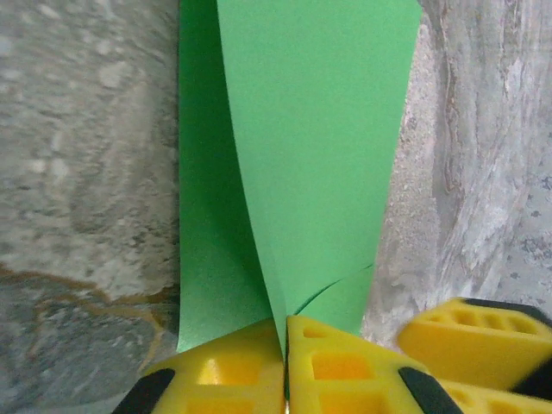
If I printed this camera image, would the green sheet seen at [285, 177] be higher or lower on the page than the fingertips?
higher
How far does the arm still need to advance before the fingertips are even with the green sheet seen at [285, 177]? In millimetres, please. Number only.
16
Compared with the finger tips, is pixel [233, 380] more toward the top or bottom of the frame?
bottom
